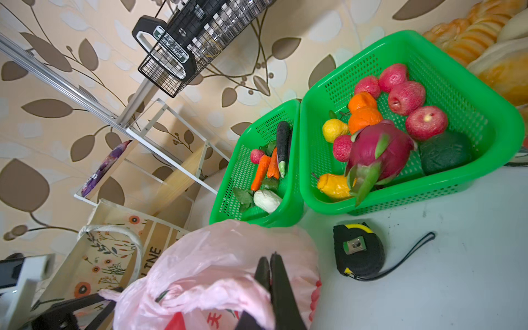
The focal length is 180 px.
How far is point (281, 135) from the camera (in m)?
0.54
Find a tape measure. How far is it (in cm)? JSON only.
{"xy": [358, 246], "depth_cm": 27.6}
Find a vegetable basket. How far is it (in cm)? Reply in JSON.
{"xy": [483, 116], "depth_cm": 21.8}
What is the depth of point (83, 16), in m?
0.53
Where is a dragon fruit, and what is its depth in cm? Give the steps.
Position in the image: (382, 146)
Edge pixels: (355, 133), (390, 181)
Size in the image = √((390 - 355)² + (181 - 133)²) = 59 px
Physical size ≈ 9.0 cm
Distance = focal length · physical size / size in the image = 180 · 9.0 / 59 = 27.5 cm
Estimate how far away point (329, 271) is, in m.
0.31
